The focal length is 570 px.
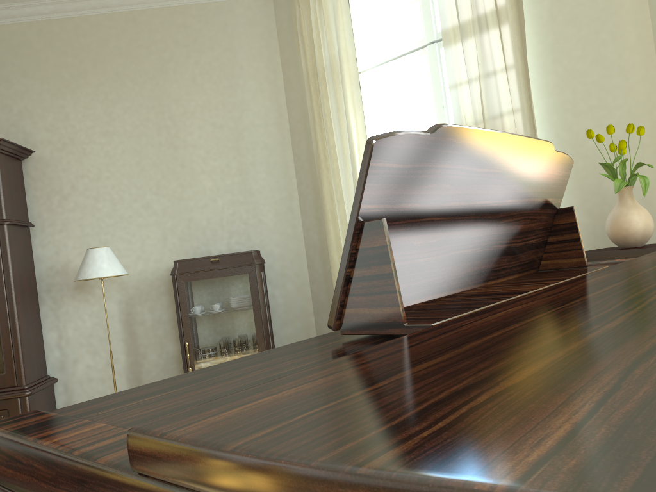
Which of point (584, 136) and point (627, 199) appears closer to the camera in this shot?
point (627, 199)

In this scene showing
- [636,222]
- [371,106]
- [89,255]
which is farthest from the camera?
[371,106]

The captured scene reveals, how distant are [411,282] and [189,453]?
2.08ft

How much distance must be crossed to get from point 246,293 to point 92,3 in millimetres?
2709

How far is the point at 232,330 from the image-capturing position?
413 centimetres

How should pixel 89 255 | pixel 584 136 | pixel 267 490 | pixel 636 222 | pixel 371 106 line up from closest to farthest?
pixel 267 490 < pixel 636 222 < pixel 584 136 < pixel 89 255 < pixel 371 106

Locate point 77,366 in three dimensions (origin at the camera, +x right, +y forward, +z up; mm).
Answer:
(-2034, 4607, -974)

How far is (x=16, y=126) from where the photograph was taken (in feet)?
15.2

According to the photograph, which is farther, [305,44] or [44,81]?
[44,81]

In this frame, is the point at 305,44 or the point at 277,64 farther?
the point at 277,64

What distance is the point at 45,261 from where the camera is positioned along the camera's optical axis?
4.61 m

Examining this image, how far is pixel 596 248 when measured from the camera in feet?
10.4

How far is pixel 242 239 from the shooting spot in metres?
4.69

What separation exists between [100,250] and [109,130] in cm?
113

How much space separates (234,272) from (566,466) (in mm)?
4015

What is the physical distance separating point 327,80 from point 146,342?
8.31ft

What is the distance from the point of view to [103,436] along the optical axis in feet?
1.37

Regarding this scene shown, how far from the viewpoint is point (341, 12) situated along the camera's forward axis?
4.05 metres

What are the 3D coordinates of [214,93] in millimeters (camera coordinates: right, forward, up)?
(-943, 4713, 1262)

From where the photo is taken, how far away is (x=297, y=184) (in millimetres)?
4719

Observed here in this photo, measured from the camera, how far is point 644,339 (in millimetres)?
386

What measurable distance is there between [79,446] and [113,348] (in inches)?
180

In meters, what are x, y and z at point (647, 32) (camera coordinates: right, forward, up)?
(1.65, 2.94, 1.10)
